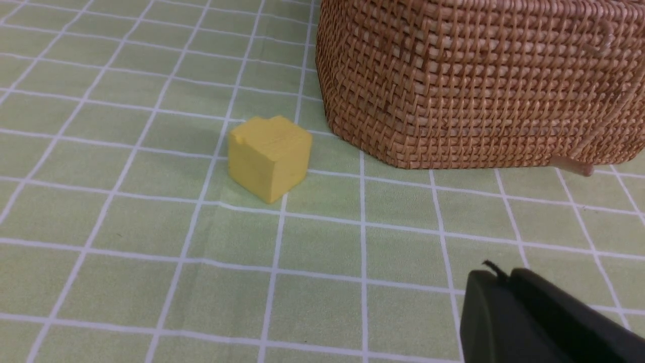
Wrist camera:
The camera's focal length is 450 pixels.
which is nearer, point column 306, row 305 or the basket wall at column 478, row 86 point column 306, row 305
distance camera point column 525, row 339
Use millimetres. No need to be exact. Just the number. 82
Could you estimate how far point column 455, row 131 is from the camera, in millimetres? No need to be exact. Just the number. 287
